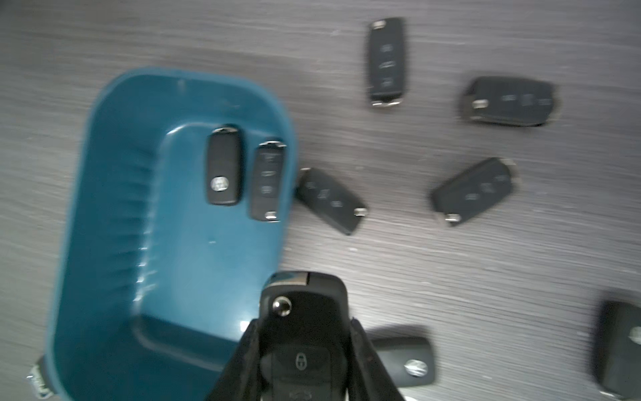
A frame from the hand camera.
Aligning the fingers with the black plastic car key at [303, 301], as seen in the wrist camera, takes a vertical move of 1.0 in up.
